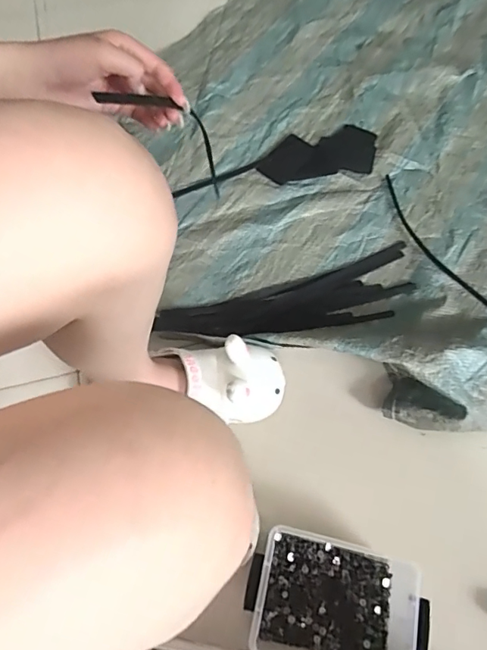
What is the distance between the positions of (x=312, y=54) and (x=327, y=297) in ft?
1.979

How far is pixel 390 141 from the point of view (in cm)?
87.8

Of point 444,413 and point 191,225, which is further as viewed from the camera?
point 191,225

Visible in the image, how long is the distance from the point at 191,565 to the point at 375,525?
497 mm

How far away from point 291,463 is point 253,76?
745 millimetres

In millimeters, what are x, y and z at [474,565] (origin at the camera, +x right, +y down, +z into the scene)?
(291, 301, 617)

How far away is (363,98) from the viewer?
0.915 metres

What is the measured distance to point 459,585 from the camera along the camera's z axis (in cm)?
60.5

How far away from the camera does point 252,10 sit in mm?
1074

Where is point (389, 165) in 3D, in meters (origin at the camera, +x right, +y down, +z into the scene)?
(0.265, -0.290, 0.848)

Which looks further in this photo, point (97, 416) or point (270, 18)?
point (270, 18)

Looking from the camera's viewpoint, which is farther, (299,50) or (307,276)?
(299,50)

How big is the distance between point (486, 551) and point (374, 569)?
0.510ft

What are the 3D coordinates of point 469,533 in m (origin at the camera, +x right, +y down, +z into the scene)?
(0.292, 0.269, 0.632)

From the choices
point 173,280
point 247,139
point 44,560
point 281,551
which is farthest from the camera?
point 247,139

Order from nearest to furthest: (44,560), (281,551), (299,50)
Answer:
(44,560), (281,551), (299,50)

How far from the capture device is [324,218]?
31.76 inches

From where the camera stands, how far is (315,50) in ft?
3.330

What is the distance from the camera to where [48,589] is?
0.579 ft

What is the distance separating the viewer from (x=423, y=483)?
649 millimetres

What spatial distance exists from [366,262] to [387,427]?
264 mm

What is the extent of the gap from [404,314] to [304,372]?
179 millimetres

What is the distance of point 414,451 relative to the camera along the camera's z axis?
0.662 metres
